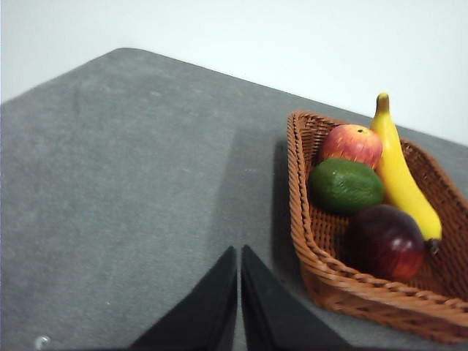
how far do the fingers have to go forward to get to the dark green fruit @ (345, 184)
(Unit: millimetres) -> 198
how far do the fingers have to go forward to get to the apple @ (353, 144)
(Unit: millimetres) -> 257
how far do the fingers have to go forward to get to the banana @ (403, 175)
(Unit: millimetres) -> 248
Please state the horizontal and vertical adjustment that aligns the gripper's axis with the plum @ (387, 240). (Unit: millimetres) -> 115 right; 67 down
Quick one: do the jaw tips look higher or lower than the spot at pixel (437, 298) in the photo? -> higher
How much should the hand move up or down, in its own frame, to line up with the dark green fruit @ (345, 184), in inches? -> 2.0 down
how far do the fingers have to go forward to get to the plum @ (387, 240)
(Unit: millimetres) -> 121
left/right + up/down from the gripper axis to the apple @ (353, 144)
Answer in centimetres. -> 12.7 right; 2.7 down
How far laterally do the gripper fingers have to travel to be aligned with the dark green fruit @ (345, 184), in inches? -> 4.1 right
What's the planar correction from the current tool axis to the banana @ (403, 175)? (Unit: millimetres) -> 184 right; 61 down
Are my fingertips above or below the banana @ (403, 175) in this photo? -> below
